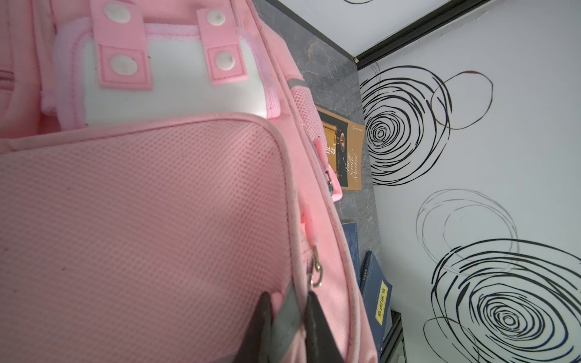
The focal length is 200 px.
Checking: how far is point (494, 168) from my camera right now in cm? Roughly is fine. Say it as you would aloud. forty-five centimetres
Checking: how far is point (468, 350) from my camera right now in cm? Roughly is fine. Say it as you would aloud. fifty-one centimetres
Checking: how far is point (203, 280) from my camera right now in cm? Roughly is fine. Say it as you would aloud. ten centimetres
Checking: how far is point (496, 107) from my camera right now in cm? Roughly is fine. Say it as you would aloud. forty-four centimetres
Checking: how far is point (150, 201) from my camera right now in cm? Roughly is fine. Say it as you would aloud. ten centimetres
Checking: how far is point (340, 261) from my camera right now in cm? Roughly is fine. Say it as you would aloud. eleven centimetres
How much distance separates the camera from point (335, 150) in cm? Roughly is fine. Say it as you would aloud. forty-three centimetres
Straight-line distance, point (496, 107) to point (468, 350) in cm? Roughly is fine. Say it as you would aloud. fifty-six centimetres
